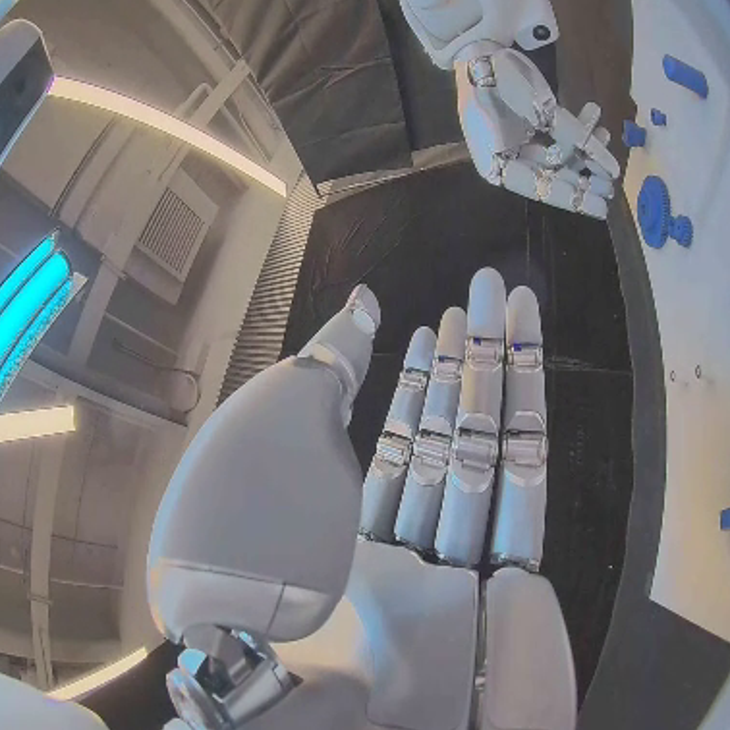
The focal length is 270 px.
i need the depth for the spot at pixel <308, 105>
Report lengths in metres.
1.044 m
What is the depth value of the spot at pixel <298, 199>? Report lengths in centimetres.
177.5 cm
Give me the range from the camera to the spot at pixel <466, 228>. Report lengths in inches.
35.4 in
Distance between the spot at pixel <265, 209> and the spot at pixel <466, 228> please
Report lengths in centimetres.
181.9 cm
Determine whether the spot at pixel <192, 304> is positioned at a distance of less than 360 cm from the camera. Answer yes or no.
yes
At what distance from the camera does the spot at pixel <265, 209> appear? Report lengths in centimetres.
204.8 cm
